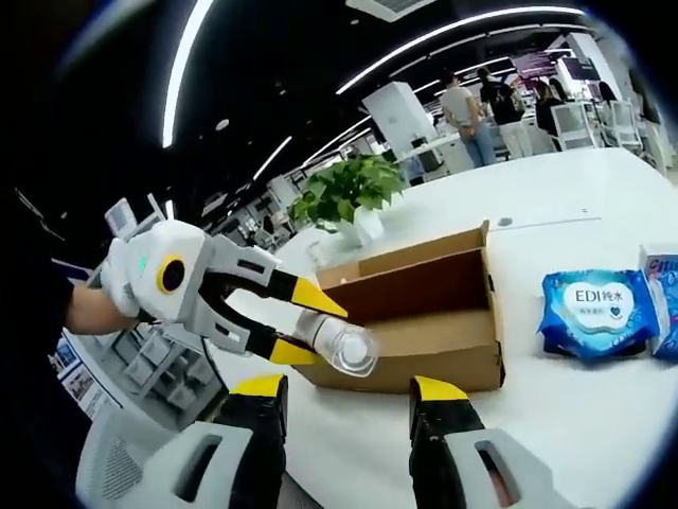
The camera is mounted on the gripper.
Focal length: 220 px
The camera sees the spot at <367, 232> at a depth of 740 mm.
The camera sees the spot at <424, 416> at a depth of 64 mm.
From where the picture was taken, the spot at <354, 239> is about 769 mm away.
Measured from the camera, the spot at <305, 389> is 350 mm away.
Straight-line distance, the spot at <354, 239> to the spot at <173, 271>: 676 mm.
Comparing the spot at <484, 401> with the spot at <173, 271>, the nearer to the camera is the spot at <173, 271>.
